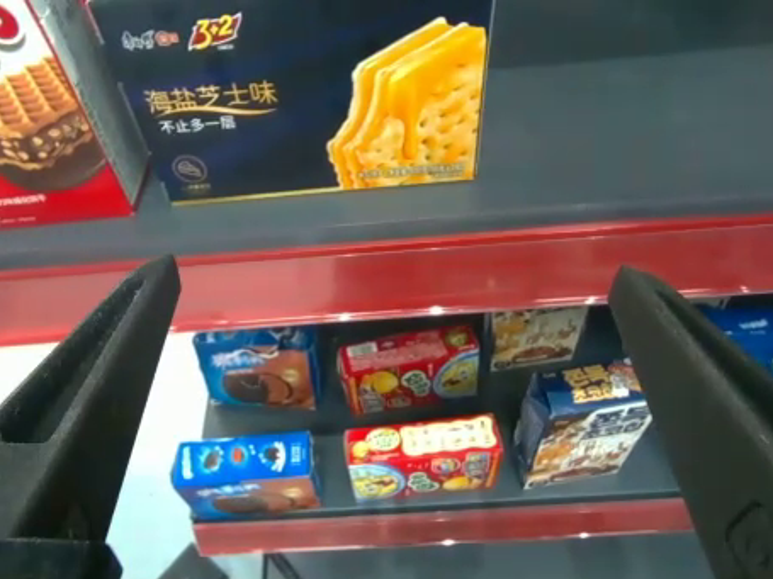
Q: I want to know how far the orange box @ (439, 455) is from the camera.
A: 511 mm
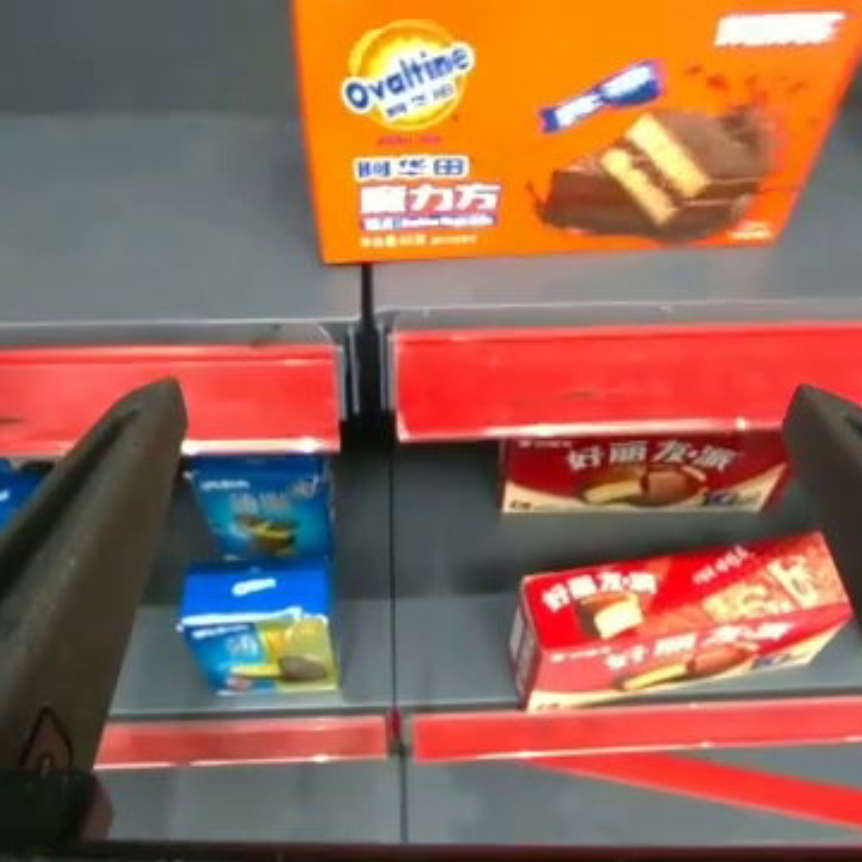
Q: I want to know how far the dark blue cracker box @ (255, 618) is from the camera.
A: 500 mm
